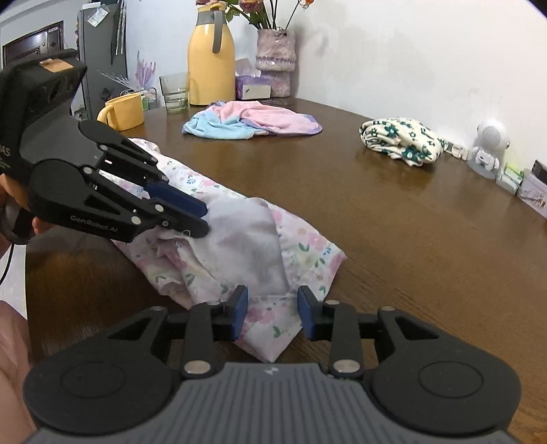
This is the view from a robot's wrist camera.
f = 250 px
1. Give the depth of point (319,209) relative to the camera. Use a full sentence.
Point (319,209) has a depth from the camera of 27 cm.
2. Give the depth of point (265,63) relative to the camera. Use a full sentence.
Point (265,63) has a depth from the camera of 69 cm.
3. Give the depth of point (108,128) relative to the camera. Use a full sentence.
Point (108,128) has a depth from the camera of 19 cm.
4. Give the depth of point (469,259) relative to the camera. Use a full sentence.
Point (469,259) has a depth from the camera of 22 cm.
5. Give the depth of point (281,189) relative to the camera. Use a full sentence.
Point (281,189) has a depth from the camera of 30 cm.
6. Give the depth of point (116,51) relative to the camera. Use a full sentence.
Point (116,51) has a depth from the camera of 197 cm.
7. Find the real distance, not the image one, between point (265,63) and point (108,128). Use a full sentence.
Between point (265,63) and point (108,128), the distance is 67 cm.
8. Camera distance of point (428,134)? Use a full sentence.
The camera depth at point (428,134) is 40 cm.
